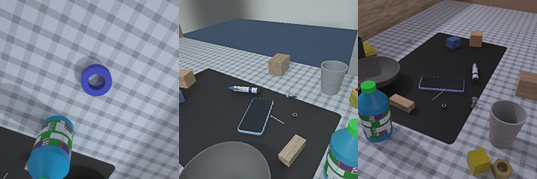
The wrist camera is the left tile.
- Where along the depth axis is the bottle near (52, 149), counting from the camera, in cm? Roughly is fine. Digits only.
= 30
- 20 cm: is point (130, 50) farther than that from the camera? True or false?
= true
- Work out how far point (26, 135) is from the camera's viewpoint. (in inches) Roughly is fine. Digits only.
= 16
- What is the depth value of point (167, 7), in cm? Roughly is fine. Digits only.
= 30
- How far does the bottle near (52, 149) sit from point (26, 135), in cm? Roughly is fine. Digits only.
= 13
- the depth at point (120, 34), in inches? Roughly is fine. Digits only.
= 12
